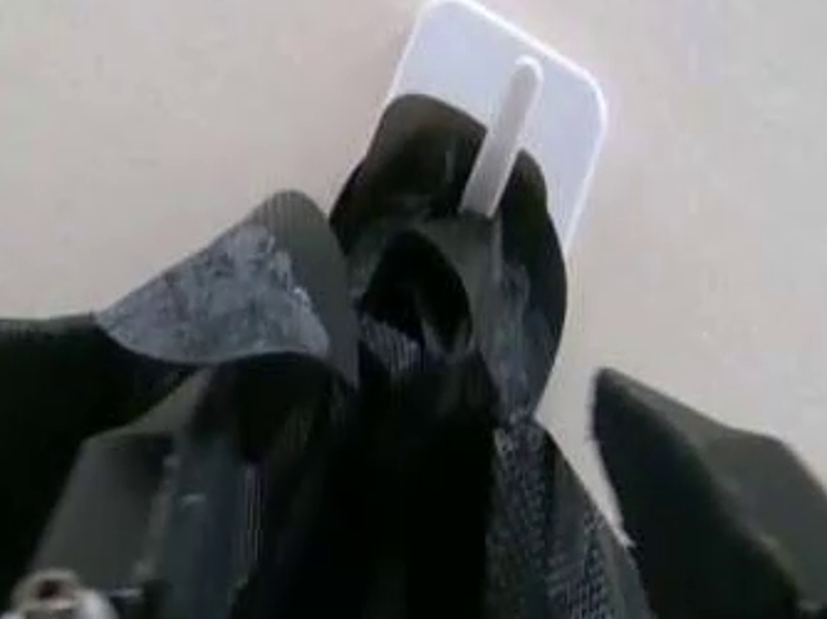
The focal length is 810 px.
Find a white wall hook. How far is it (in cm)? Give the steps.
Pixel: (471, 50)
Endpoints: (396, 71), (595, 161)
Apparent size = √((595 - 396)² + (161 - 71)²) = 218 px
Real size ≈ 5.2 cm
Depth = focal length × real size / apparent size = 810 × 5.2 / 218 = 19.3 cm
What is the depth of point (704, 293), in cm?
19.8
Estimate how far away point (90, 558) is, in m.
0.078
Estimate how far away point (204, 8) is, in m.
0.200
